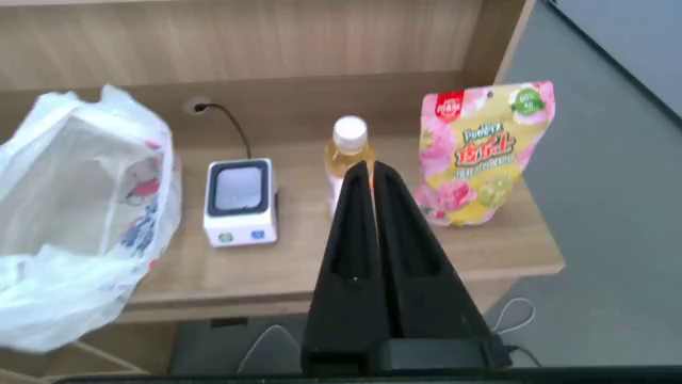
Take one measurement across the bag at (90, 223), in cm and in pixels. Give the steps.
Actual size: about 31.0 cm
Opposite edges: (90, 104), (90, 330)
Apparent size = 330 - 104 = 226 px
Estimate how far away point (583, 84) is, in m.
1.905
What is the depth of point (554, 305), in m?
1.239
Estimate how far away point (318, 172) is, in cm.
60.9
